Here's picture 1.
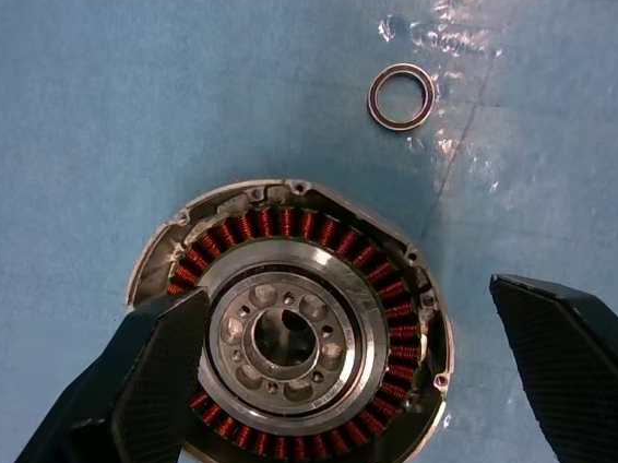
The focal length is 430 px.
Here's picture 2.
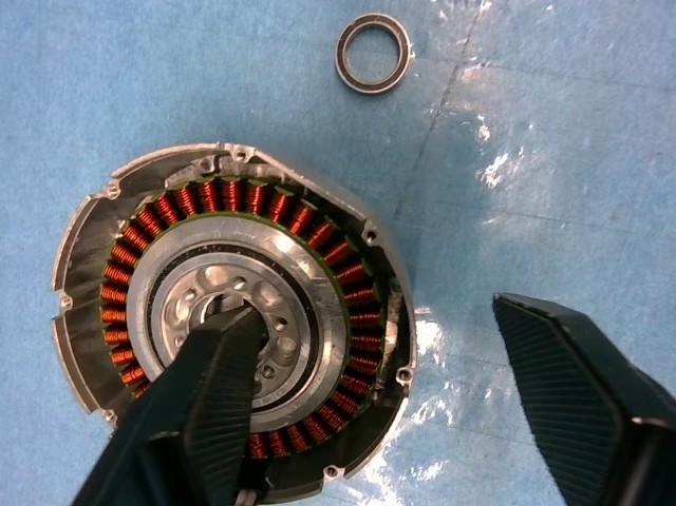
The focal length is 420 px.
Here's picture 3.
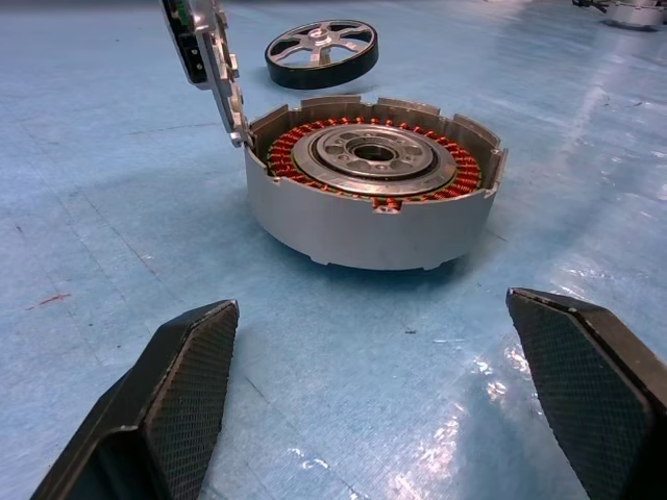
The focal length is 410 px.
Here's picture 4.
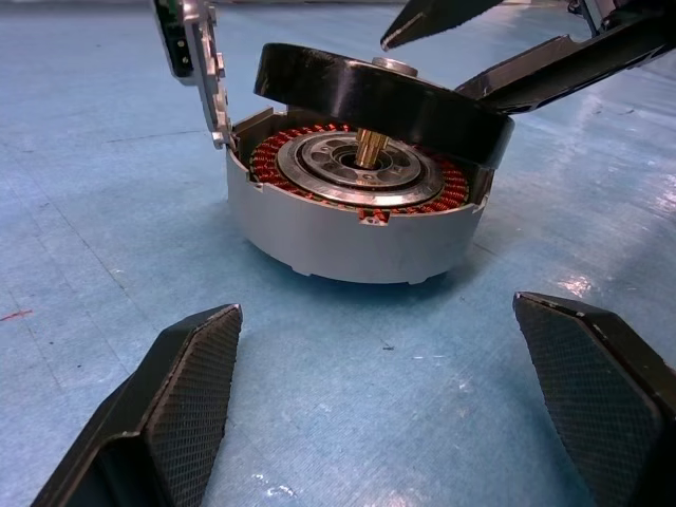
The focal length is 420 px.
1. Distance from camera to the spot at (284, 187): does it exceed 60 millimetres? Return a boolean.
True
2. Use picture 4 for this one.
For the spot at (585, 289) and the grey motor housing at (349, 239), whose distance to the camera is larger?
The spot at (585, 289)
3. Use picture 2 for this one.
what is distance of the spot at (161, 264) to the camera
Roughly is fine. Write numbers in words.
One hundred one millimetres
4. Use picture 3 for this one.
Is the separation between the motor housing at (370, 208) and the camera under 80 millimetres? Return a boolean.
False
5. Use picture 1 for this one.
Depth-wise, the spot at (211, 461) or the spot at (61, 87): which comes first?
The spot at (211, 461)
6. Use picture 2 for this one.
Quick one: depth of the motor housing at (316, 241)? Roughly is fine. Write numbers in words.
Ninety-eight millimetres
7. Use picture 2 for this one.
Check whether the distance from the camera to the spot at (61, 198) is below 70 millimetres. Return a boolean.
False
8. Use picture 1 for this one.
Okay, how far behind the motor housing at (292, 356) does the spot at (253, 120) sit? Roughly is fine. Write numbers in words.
Twenty-three millimetres
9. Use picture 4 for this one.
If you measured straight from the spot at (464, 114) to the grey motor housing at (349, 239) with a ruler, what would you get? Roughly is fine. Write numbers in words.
Forty-two millimetres
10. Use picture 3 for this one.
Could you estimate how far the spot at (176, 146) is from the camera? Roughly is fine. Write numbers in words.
One hundred ninety-two millimetres
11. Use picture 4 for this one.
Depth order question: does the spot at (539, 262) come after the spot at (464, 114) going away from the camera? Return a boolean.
True
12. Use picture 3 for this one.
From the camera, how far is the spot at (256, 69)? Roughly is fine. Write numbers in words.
Three hundred eighteen millimetres
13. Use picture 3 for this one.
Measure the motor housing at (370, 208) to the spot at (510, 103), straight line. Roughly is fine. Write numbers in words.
Two hundred thirty-eight millimetres
